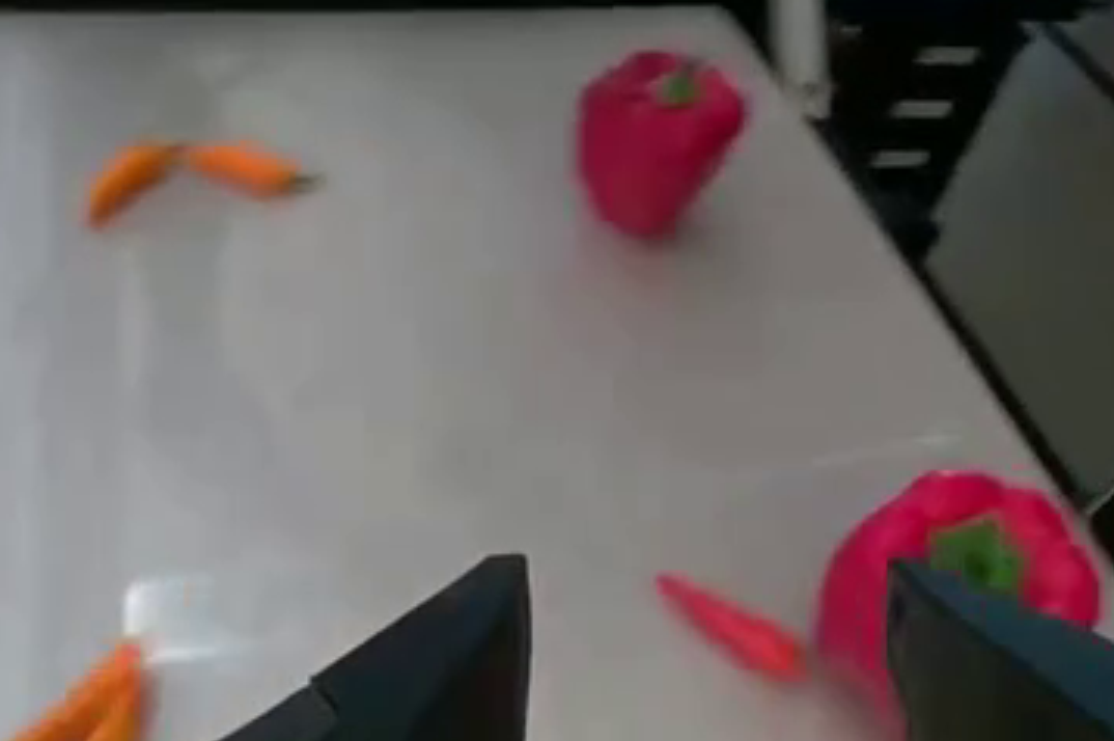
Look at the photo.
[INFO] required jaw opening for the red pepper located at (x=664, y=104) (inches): 2.6
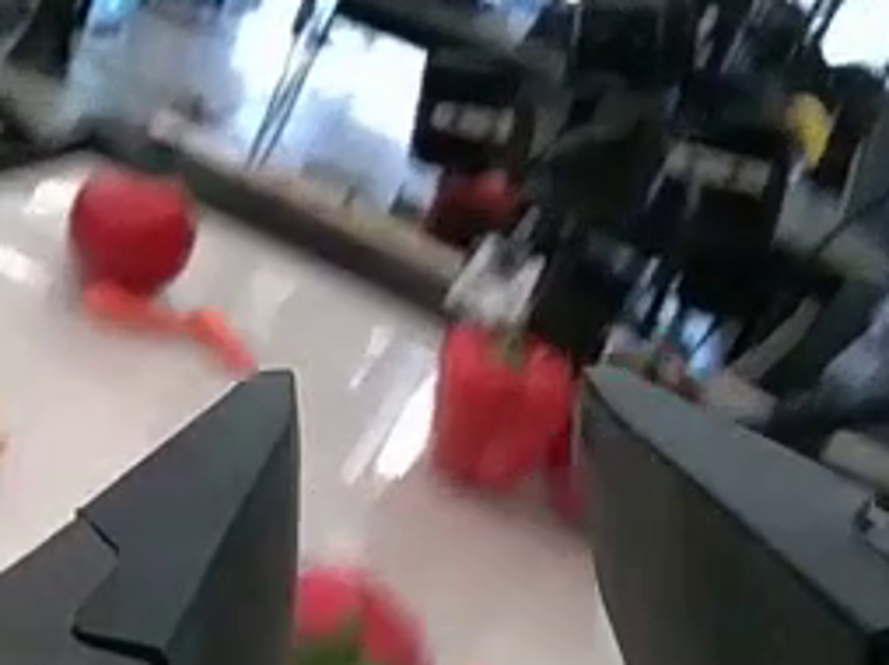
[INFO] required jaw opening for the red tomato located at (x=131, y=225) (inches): 2.4
